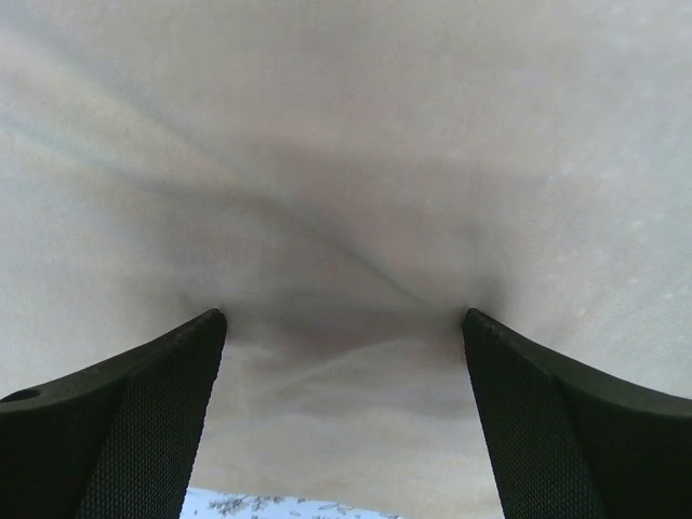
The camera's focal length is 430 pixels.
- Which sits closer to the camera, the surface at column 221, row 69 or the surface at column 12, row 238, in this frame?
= surface at column 221, row 69
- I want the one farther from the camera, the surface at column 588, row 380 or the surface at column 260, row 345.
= surface at column 260, row 345
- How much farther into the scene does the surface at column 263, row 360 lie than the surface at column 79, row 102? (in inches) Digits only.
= 1.8
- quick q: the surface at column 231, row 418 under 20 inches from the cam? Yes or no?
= Yes.
